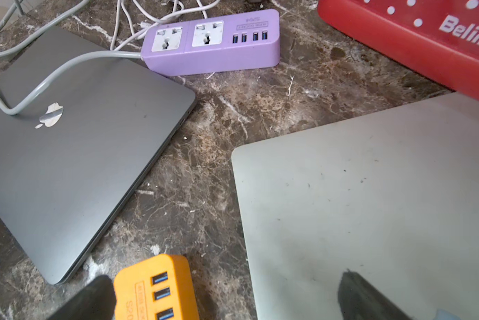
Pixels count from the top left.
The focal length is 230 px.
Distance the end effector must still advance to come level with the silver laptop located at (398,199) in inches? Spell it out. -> Three inches
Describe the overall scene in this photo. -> Electronics are spread out on a brown marbled surface with pale veins. A dark laptop lies at the left, a large flat silver-grey item is at the right, and a purple power strip and an orange one sit at the top and bottom. White cables run across the upper left, and a red object with white dots is in the upper right corner.
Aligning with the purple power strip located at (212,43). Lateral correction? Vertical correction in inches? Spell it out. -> One inch to the left, three inches up
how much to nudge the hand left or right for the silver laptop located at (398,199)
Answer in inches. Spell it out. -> Five inches to the right
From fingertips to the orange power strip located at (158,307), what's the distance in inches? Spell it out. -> Four inches
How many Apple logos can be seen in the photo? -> There is one Apple logo in view.
